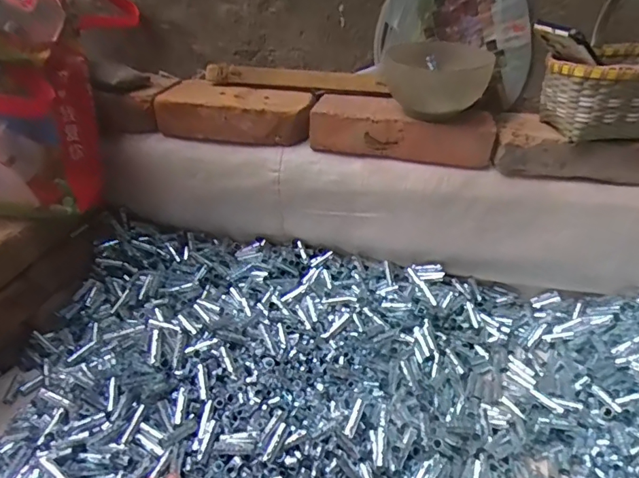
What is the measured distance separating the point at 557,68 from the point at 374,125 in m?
0.219

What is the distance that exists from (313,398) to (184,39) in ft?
1.885

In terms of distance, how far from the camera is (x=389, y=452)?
0.472m

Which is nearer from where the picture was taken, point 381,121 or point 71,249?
point 381,121

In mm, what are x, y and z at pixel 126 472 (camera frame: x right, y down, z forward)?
(-183, 221, 454)

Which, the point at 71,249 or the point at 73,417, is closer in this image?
the point at 73,417

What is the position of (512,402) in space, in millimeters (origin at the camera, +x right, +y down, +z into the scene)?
(228, 193, 564)

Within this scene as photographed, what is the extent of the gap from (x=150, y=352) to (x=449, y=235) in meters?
0.413

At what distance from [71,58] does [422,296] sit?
0.580 m

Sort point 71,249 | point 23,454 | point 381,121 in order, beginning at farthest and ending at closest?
point 71,249 → point 381,121 → point 23,454

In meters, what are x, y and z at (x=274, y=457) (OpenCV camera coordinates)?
(-0.042, 0.209, 0.457)

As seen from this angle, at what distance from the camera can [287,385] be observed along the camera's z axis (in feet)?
1.714

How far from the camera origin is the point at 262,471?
449mm

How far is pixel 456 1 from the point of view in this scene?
24.84 inches

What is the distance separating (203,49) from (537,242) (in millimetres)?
577

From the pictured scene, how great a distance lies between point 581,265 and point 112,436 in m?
0.617

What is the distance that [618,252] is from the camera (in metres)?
0.636

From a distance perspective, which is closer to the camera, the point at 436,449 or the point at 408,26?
the point at 436,449

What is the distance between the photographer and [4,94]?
1.781ft

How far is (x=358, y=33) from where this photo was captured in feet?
2.222

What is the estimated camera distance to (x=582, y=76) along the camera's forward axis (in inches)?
20.59

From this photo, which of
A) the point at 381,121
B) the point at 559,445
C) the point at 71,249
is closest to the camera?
the point at 559,445

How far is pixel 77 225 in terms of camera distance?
0.675 meters
